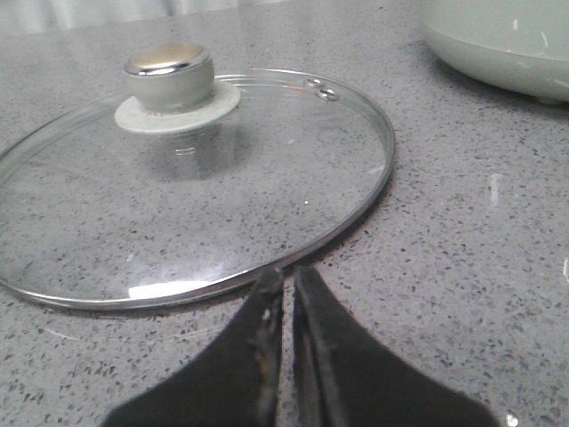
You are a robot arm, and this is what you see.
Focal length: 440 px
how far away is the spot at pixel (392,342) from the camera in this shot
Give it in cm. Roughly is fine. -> 15 cm.
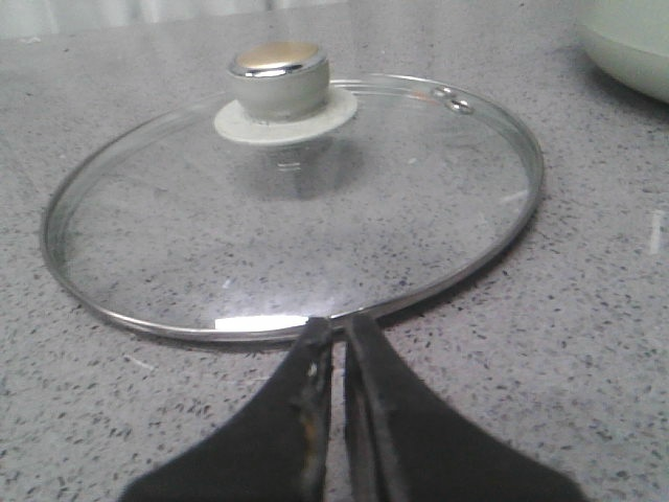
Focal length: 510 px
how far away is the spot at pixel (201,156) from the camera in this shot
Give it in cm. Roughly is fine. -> 31 cm.
